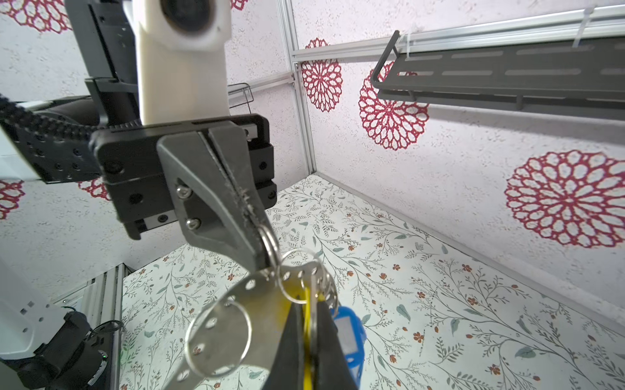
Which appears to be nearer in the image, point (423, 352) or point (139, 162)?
point (139, 162)

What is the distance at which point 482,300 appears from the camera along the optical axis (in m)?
0.420

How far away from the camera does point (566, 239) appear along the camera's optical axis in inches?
15.52

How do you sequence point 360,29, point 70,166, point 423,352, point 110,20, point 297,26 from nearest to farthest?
point 110,20
point 70,166
point 423,352
point 360,29
point 297,26

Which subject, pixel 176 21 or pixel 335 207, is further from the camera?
pixel 335 207

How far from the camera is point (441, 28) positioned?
407 millimetres

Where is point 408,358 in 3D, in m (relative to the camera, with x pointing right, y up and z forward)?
(0.165, -0.267, 0.368)

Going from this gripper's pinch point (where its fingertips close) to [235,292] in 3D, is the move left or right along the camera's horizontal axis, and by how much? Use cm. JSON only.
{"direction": "left", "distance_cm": 3.1}

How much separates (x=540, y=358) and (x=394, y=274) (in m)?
0.238

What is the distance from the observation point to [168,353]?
0.439m

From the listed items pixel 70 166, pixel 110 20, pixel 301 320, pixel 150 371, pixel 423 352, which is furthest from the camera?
pixel 150 371

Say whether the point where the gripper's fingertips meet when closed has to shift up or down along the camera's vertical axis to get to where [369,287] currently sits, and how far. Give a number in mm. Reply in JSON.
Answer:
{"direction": "down", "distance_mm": 151}

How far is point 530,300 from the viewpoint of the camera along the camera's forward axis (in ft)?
1.336

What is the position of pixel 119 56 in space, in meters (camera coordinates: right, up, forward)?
(-0.135, 0.088, 0.154)

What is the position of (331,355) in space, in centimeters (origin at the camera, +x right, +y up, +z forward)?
(0.6, -4.6, 6.5)

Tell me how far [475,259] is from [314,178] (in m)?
0.572

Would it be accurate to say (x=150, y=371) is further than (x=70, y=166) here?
Yes

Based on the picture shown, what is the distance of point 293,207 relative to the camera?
761mm

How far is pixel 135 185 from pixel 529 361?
1.806ft

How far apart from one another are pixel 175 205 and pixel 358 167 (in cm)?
67.4

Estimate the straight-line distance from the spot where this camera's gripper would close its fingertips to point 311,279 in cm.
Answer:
1.6

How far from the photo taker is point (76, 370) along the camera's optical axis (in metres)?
0.377

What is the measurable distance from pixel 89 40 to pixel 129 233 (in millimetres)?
134

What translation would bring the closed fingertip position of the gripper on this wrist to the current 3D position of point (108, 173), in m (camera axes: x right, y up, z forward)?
(-0.098, 0.058, 0.013)

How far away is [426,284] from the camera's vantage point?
465 millimetres

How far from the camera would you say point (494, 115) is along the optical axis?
404 millimetres

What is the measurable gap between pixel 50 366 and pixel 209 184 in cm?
49.6
